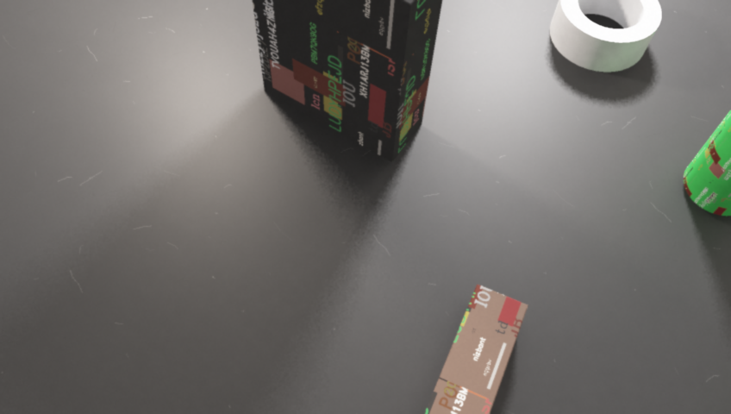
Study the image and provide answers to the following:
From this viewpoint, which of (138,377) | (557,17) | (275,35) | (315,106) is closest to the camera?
(138,377)

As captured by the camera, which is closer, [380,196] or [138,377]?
[138,377]

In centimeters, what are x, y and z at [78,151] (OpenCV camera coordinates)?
(-29.8, -5.8, 72.1)

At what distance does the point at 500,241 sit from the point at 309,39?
0.27 m

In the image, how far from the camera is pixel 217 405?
0.59 metres

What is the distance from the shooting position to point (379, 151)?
72.5 centimetres

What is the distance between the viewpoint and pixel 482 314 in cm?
59.9

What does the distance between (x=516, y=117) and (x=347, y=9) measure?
0.26 metres

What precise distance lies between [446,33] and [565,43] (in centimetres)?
13.9

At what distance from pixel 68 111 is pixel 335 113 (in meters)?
0.29

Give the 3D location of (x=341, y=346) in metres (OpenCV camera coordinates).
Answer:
(-0.021, 0.125, 0.621)

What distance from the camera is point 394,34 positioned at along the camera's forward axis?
1.901ft

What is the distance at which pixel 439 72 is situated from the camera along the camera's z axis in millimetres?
795

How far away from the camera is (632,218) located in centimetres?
70.2

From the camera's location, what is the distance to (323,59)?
66.2 centimetres

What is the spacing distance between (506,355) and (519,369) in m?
0.04

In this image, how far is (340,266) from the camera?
0.66 metres

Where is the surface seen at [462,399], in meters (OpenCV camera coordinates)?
(0.078, 0.156, 0.560)

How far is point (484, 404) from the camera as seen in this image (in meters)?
0.56

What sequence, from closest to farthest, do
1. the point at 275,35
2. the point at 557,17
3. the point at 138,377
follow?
the point at 138,377 → the point at 275,35 → the point at 557,17

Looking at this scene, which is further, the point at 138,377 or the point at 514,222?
the point at 514,222

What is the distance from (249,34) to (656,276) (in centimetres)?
51.9
